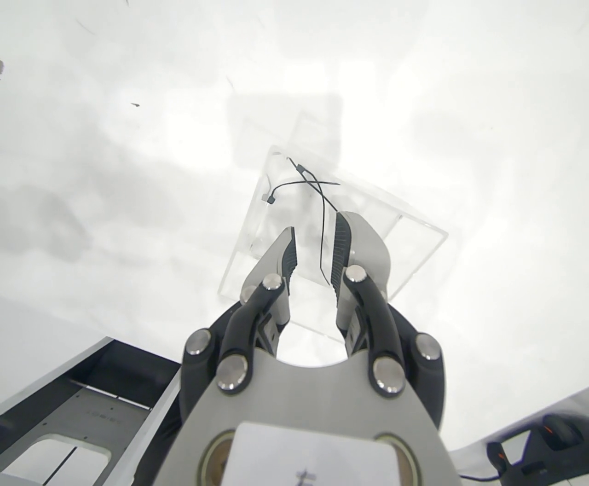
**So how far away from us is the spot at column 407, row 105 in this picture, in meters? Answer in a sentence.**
In camera coordinates, the spot at column 407, row 105 has a depth of 0.112 meters.

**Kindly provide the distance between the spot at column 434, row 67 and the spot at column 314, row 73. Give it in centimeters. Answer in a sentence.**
The actual distance between the spot at column 434, row 67 and the spot at column 314, row 73 is close to 6.1 centimeters.

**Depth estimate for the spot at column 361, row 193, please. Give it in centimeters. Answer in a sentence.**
In camera coordinates, the spot at column 361, row 193 has a depth of 13.5 centimeters.

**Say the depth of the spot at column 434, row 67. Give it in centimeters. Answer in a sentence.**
From where the picture was taken, the spot at column 434, row 67 is about 10.5 centimeters away.

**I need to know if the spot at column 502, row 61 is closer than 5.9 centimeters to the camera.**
no

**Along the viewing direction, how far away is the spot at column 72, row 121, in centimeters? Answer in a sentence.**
The spot at column 72, row 121 appears at a camera distance of 12.8 centimeters.

